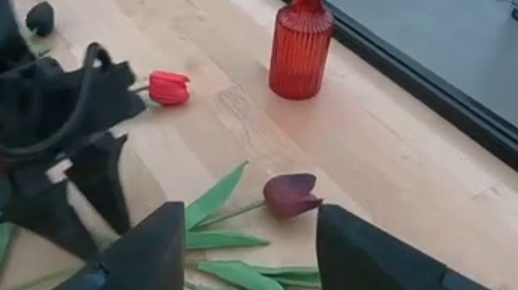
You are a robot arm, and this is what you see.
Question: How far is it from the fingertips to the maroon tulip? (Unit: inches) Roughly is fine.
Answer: 12

